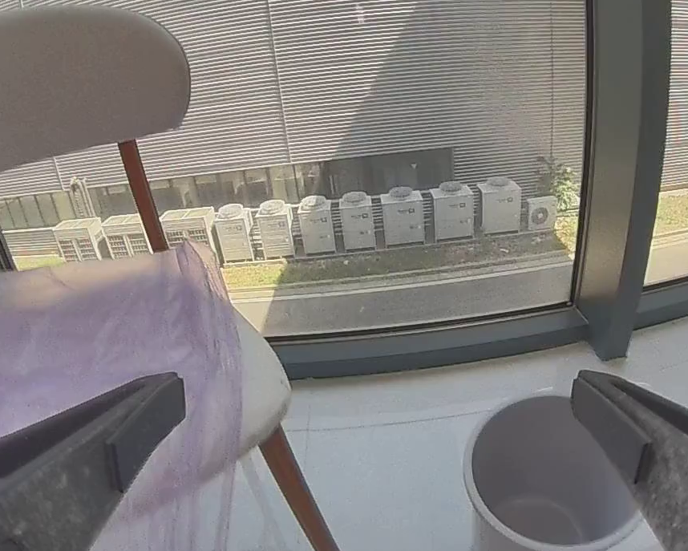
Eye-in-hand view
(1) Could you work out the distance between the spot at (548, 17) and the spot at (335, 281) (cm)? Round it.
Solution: 69cm.
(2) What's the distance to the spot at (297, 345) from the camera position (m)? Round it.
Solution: 0.97m.
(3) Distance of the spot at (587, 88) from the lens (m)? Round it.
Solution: 0.68m.
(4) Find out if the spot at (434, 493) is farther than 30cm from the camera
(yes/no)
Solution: Yes.
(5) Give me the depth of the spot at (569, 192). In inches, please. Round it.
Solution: 31in.
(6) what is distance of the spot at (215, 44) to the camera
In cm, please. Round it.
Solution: 66cm.
